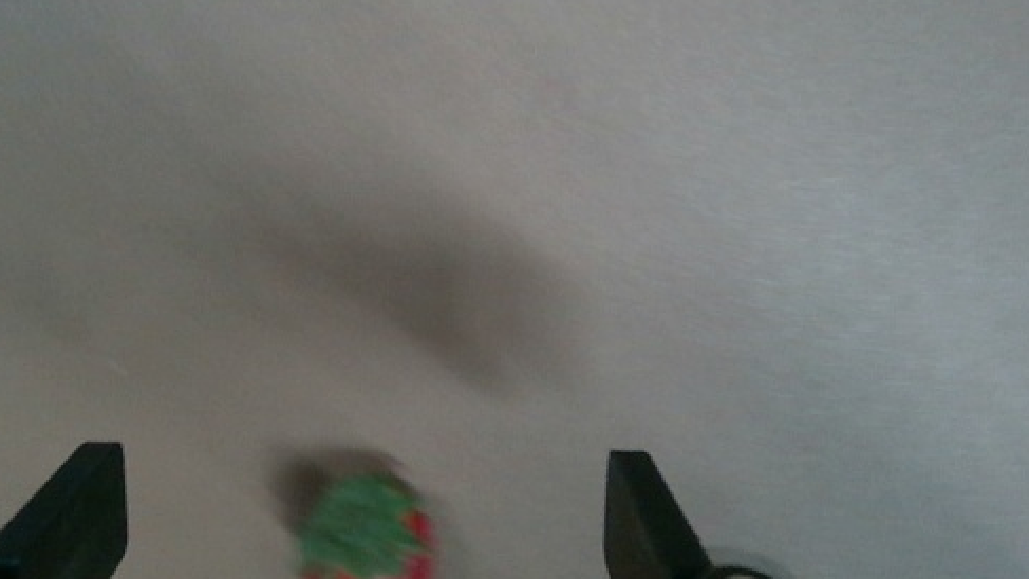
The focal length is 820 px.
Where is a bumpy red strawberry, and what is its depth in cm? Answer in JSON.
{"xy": [366, 542], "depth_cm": 18.8}
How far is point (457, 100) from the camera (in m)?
0.184
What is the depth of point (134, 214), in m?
0.194
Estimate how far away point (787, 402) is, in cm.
18.9
